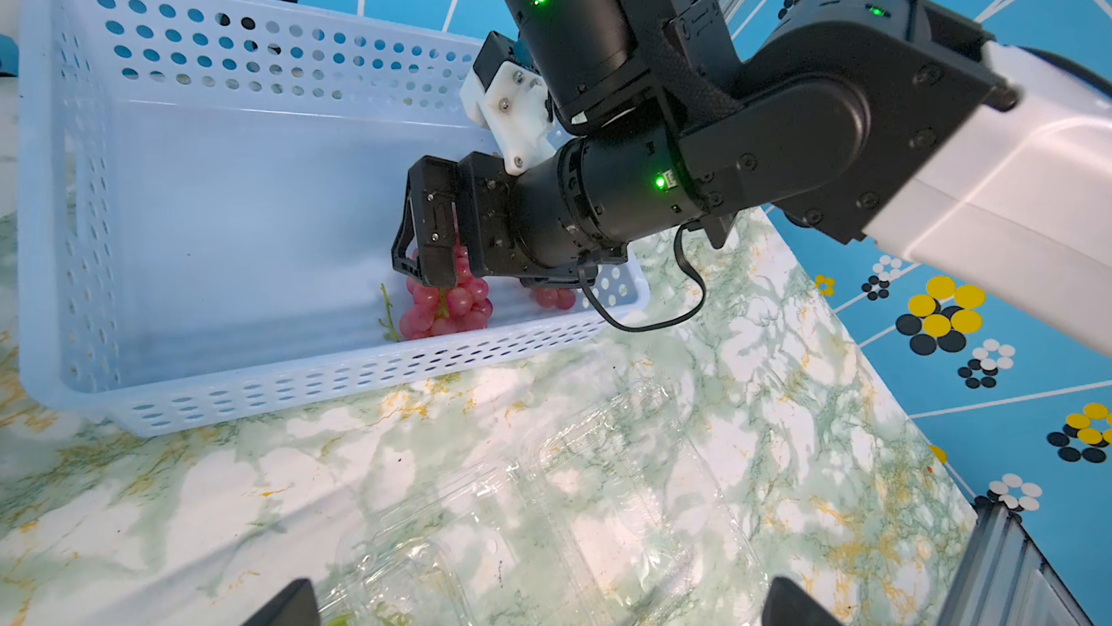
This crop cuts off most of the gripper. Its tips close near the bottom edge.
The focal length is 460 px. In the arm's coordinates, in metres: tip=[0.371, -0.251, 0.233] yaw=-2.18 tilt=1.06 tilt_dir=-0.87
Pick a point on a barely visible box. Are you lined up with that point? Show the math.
Barely visible box: at (423, 596)
Where the gripper would land if it went straight down: (378, 620)
Gap right in the picture ~ 0.025 m
Gap up in the picture ~ 0.011 m
Picture right, in the arm's axes = (cos(yaw), sin(yaw)) = (cos(-2.18), sin(-2.18)) = (-0.572, -0.820)
Picture up, in the arm's axes = (-sin(yaw), cos(yaw)) = (0.820, -0.572)
Move = gap right * picture right + gap up * picture up = 0.025 * (-0.572, -0.820) + 0.011 * (0.820, -0.572) = (-0.005, -0.027) m
Goal = tip + move = (0.371, -0.251) + (-0.005, -0.027) = (0.366, -0.278) m
Length of the move = sqrt((-0.005)**2 + (-0.027)**2) = 0.027 m
Lined up (within 0.02 m)? 0.027 >= 0.02, so no
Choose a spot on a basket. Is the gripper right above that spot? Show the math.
Basket: at (70, 243)
Where the gripper would land if it went straight down: (378, 620)
Gap right in the picture ~ -0.178 m
Gap up in the picture ~ 0.145 m
Picture right, in the arm's axes = (cos(yaw), sin(yaw)) = (cos(-2.18), sin(-2.18)) = (-0.572, -0.820)
Picture up, in the arm's axes = (-sin(yaw), cos(yaw)) = (0.820, -0.572)
Move = gap right * picture right + gap up * picture up = -0.178 * (-0.572, -0.820) + 0.145 * (0.820, -0.572) = (0.221, 0.063) m
Goal = tip + move = (0.371, -0.251) + (0.221, 0.063) = (0.592, -0.188) m
Length of the move = sqrt(0.221**2 + 0.063**2) = 0.230 m
Lined up (within 0.02 m)? 0.230 >= 0.02, so no
